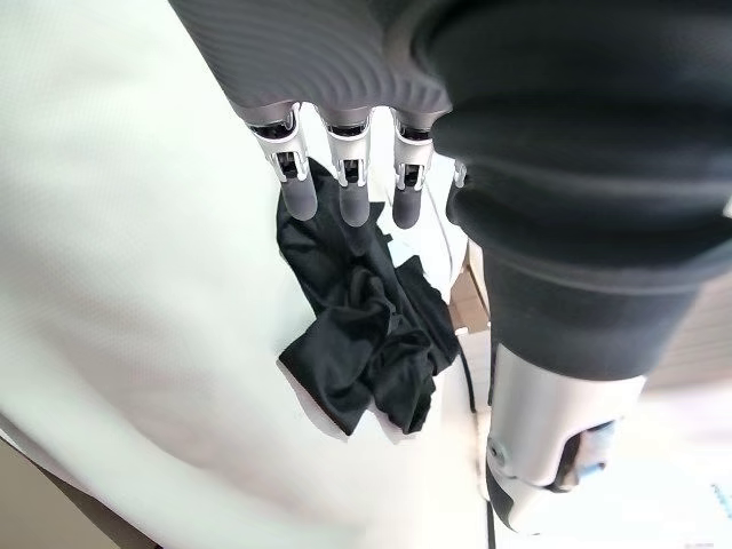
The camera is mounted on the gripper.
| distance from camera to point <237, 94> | 8.2 cm |
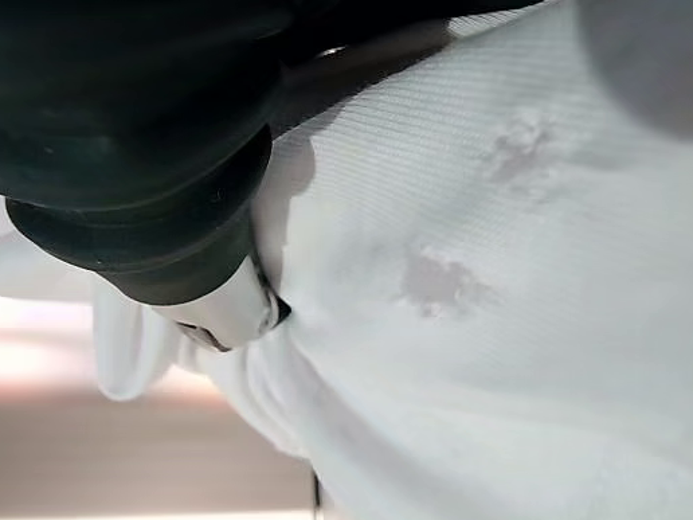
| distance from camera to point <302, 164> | 8.0 cm |
